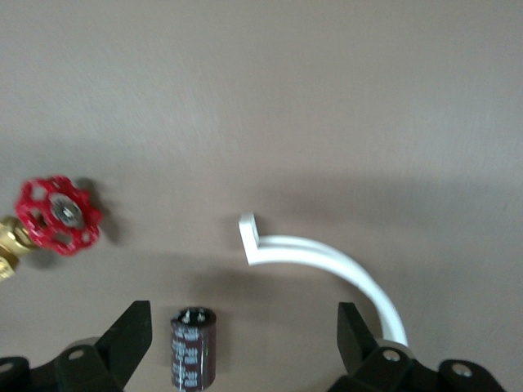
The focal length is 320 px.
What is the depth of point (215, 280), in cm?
22.3
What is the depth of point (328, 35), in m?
0.199
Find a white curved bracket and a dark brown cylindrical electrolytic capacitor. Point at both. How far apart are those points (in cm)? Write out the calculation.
White curved bracket: at (270, 248), depth ≈ 19.5 cm
Dark brown cylindrical electrolytic capacitor: at (193, 326), depth ≈ 20.3 cm
Difference across the image ≈ 7.1 cm
Depth difference = 20.3 − 19.5 = 0.8 cm
Total distance = √(difference across the image² + depth difference²) = √(7.1² + 0.8²) = 7.1 cm
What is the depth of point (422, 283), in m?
0.219
